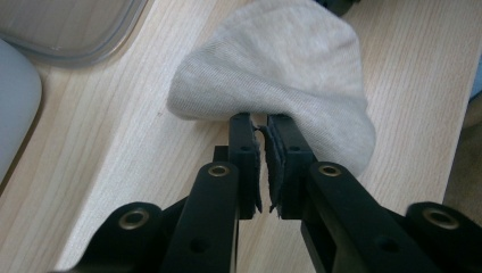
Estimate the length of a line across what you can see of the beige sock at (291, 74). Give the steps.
Real span ≈ 8.3 cm
Edge pixels: (204, 45), (366, 100)
Span in pixels = √((366 − 204)² + (100 − 45)²) = 171 px
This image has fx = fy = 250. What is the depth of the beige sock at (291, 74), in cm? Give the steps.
Depth = focal length × real span / span in pixels = 250 × 8.3 / 171 = 12.1 cm
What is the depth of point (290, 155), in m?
0.077
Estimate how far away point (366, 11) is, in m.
0.148
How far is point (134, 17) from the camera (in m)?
0.150
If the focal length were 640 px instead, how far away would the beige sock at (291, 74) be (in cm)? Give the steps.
Depth = focal length × real span / span in pixels = 640 × 8.3 / 171 = 31.1 cm
